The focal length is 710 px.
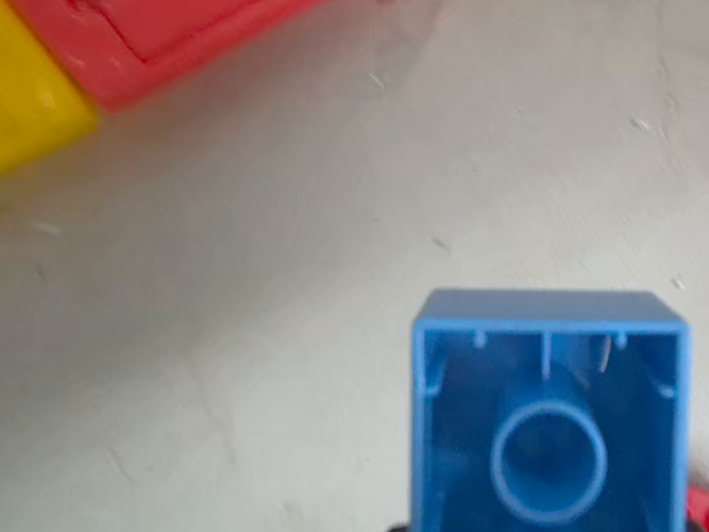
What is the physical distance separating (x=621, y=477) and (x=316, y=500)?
0.529 ft

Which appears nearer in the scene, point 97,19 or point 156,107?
point 97,19

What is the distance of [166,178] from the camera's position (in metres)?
0.243

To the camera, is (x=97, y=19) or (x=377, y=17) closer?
(x=97, y=19)

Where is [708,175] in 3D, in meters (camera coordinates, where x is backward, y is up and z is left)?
(-0.226, 0.028, -0.121)

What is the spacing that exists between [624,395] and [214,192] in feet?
0.587

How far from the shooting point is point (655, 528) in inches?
3.25

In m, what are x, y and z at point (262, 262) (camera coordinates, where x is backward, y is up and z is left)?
(-0.240, 0.003, 0.026)

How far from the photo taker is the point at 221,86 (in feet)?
0.795

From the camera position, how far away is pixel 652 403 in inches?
3.18

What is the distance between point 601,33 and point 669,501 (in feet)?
0.618

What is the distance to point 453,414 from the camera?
0.087 m

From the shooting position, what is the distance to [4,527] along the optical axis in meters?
0.244

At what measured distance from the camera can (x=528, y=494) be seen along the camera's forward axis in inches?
3.29

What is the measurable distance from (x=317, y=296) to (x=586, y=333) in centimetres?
16.0

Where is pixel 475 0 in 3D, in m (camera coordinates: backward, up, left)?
(-0.235, 0.086, -0.041)

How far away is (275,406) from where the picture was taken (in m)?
0.238

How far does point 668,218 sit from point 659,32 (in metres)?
0.063

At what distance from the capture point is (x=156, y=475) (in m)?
0.241

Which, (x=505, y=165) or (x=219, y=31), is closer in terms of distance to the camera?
(x=219, y=31)

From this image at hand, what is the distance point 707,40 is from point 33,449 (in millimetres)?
243
